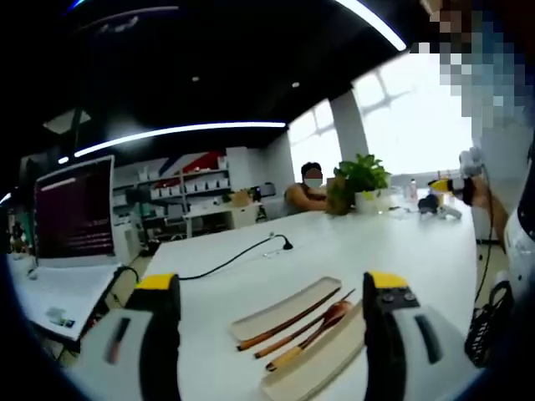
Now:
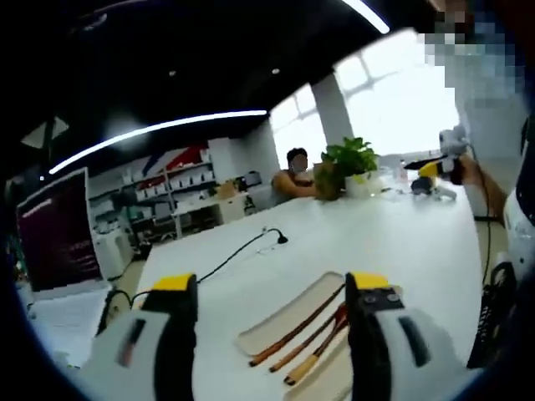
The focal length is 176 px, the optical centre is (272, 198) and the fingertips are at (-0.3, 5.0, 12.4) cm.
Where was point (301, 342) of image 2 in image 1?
[288, 334]
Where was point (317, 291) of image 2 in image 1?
[311, 293]
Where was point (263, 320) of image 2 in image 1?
[257, 312]
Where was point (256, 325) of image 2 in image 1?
[248, 316]
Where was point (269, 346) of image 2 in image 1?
[257, 335]
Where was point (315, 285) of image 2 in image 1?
[310, 287]
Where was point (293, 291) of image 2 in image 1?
[290, 290]
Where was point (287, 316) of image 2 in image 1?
[278, 311]
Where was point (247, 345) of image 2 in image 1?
[239, 332]
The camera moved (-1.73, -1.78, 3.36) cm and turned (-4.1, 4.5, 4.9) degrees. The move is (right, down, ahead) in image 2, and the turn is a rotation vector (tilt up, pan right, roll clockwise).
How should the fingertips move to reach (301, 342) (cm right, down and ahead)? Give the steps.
Match in image 1: (288, 334)
Lens distortion: too large to triangulate
Depth by eye ≈ 18.7 cm
Right of the camera ≈ 4.2 cm
Down from the camera ≈ 20.8 cm
Offset = (right, down, depth) − fingertips = (4.2, 20.8, 18.7) − (-0.3, 5.0, 12.4) = (4.5, 15.8, 6.3) cm
If I closed now, would that point be between the fingertips? no
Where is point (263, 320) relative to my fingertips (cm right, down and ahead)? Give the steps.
Match in image 1: (257, 312)
Lens distortion: too large to triangulate
Depth by eye ≈ 24.7 cm
Right of the camera ≈ -1.5 cm
Down from the camera ≈ 21.0 cm
Offset = (right, down, depth) − fingertips = (-1.5, 21.0, 24.7) − (-0.3, 5.0, 12.4) = (-1.2, 16.0, 12.3) cm
If I closed now, would that point be between the fingertips? no
